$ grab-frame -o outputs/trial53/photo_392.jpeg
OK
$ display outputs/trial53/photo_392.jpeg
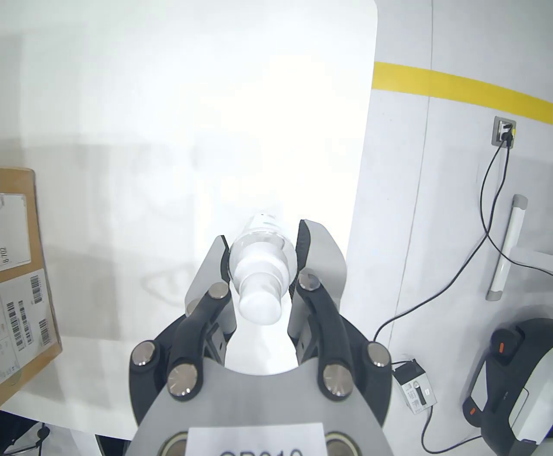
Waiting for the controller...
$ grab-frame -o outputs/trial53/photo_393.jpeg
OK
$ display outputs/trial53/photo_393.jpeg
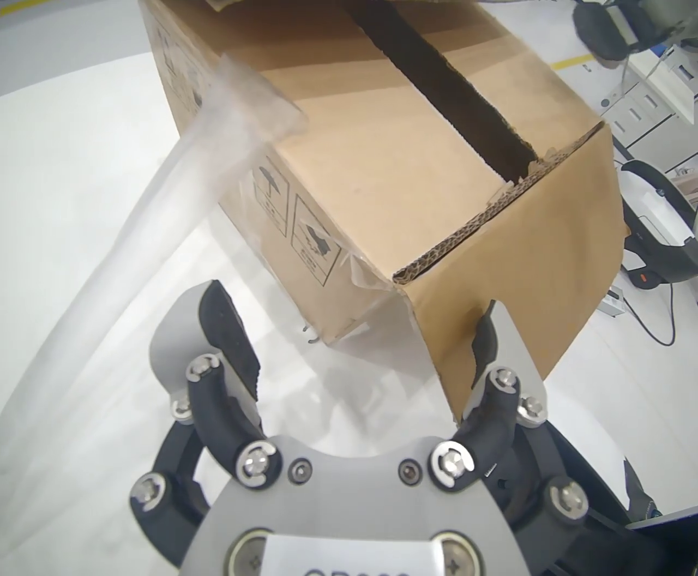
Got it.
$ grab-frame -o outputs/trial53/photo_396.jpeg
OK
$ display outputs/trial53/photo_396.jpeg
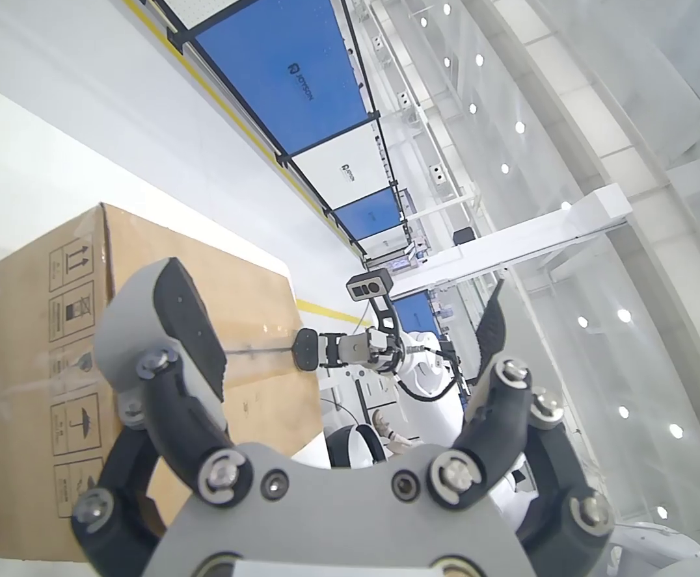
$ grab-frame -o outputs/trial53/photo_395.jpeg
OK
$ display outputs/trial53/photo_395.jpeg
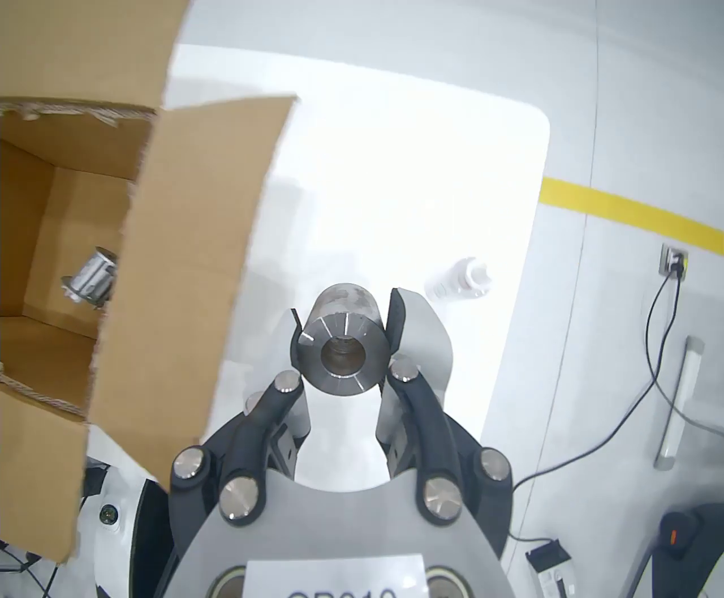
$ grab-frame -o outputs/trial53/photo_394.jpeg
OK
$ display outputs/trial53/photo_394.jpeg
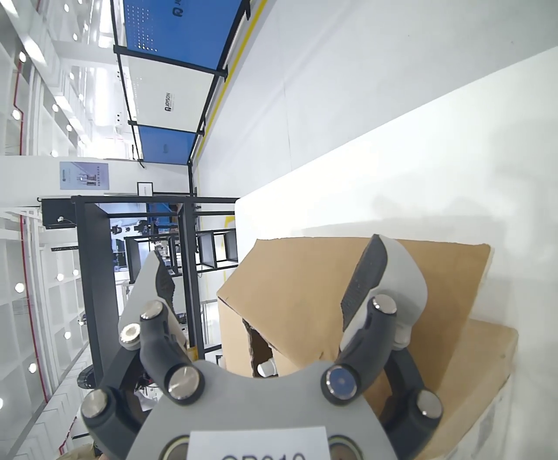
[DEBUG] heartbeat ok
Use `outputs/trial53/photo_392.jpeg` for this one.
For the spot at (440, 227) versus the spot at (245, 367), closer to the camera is the spot at (245, 367).
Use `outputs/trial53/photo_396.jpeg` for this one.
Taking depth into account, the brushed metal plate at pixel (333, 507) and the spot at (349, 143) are 137.4 inches apart.
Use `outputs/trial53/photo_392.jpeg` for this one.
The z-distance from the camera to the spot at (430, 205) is 30.6 inches.
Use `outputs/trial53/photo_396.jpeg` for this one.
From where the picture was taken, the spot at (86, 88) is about 45.0 inches away.
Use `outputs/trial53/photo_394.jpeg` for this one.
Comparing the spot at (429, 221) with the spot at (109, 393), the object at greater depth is the spot at (429, 221).
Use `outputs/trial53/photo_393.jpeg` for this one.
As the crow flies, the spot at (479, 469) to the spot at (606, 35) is 13.0 inches.
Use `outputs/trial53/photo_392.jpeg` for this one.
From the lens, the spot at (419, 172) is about 29.8 inches away.
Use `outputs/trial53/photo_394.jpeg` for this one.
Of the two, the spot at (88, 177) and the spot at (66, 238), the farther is the spot at (66, 238).
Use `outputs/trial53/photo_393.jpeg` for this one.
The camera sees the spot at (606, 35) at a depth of 7.0 inches.
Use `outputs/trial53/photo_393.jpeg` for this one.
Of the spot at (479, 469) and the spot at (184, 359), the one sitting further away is the spot at (184, 359).
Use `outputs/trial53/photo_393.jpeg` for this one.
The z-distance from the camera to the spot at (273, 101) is 4.2 inches.
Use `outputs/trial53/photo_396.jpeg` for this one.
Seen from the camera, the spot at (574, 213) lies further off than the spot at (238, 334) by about 168.1 inches.
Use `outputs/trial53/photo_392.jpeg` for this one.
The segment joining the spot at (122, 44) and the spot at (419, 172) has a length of 35.9 inches.
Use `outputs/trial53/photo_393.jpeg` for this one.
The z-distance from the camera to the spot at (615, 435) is 42.7 inches.
